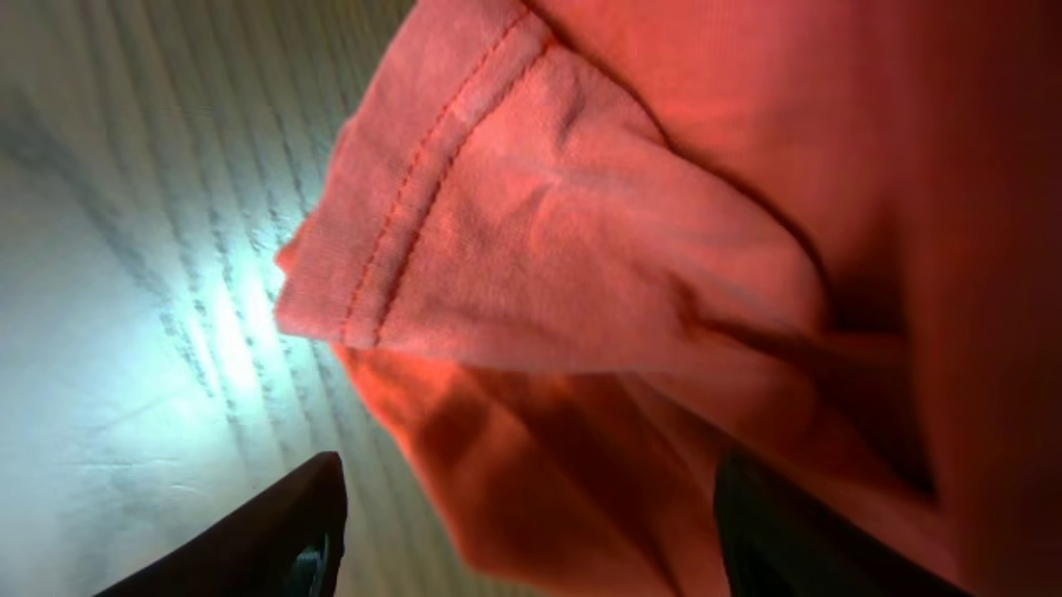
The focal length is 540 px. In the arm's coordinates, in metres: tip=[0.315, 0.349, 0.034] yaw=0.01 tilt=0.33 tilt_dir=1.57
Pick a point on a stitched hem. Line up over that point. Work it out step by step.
Stitched hem: at (417, 184)
Going straight down, the gripper lands at: (525, 417)
Gap right in the picture: about -0.025 m
Gap up in the picture: about 0.057 m
Picture right, in the arm's axes = (cos(yaw), sin(yaw)) = (cos(0.01), sin(0.01)) = (1.000, 0.010)
Picture up, in the arm's axes = (-sin(yaw), cos(yaw)) = (-0.010, 1.000)
Move = gap right * picture right + gap up * picture up = -0.025 * (1.000, 0.010) + 0.057 * (-0.010, 1.000) = (-0.026, 0.057) m
New position = tip + move = (0.315, 0.349) + (-0.026, 0.057) = (0.289, 0.406) m
Distance to move = sqrt((-0.026)^2 + 0.057^2) = 0.063 m
Lined up before the move (within 0.02 m)? 0.063 >= 0.02, so no
